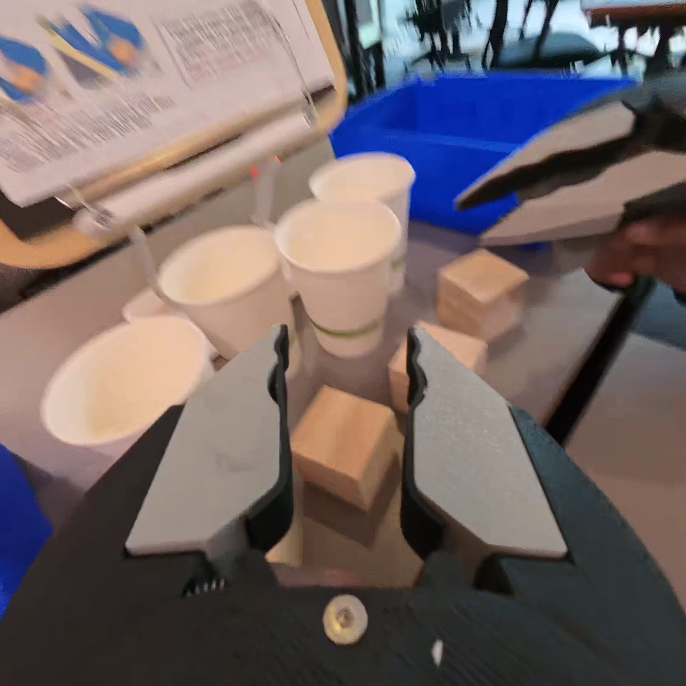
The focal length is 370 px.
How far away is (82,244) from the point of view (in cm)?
26.3

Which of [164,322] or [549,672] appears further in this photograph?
[164,322]

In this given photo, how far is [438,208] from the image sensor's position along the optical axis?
0.439m

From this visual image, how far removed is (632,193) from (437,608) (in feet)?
0.684

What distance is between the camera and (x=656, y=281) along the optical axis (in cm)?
33.8

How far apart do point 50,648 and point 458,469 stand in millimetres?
70

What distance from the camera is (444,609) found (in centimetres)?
4.8

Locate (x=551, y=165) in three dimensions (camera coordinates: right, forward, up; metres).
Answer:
(0.115, 0.208, 0.097)

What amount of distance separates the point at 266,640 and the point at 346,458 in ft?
0.562

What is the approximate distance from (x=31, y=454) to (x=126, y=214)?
0.226 meters

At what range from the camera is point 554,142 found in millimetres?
208

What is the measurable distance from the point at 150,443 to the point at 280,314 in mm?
208

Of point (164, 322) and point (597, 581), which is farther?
point (164, 322)

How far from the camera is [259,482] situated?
72 millimetres

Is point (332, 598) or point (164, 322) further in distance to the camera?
point (164, 322)

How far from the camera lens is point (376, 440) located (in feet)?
0.719

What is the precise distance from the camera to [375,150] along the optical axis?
0.438 meters

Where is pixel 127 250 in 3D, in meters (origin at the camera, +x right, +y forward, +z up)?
(-0.310, 0.548, 0.131)

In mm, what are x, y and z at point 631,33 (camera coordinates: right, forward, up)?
(2165, 2862, 2300)

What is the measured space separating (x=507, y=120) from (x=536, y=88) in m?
0.046

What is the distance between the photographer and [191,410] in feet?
0.294
